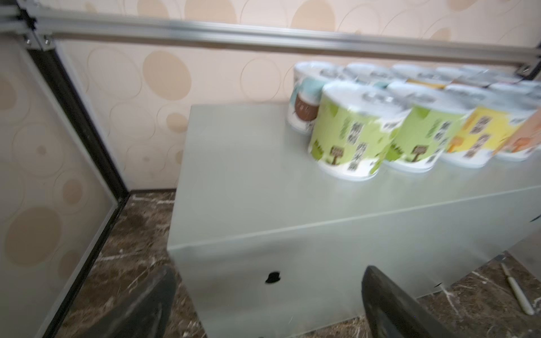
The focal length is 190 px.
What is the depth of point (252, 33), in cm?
39.8
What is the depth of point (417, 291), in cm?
38.7
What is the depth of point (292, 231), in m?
0.13
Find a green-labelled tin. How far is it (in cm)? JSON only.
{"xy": [361, 114], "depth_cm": 14.4}
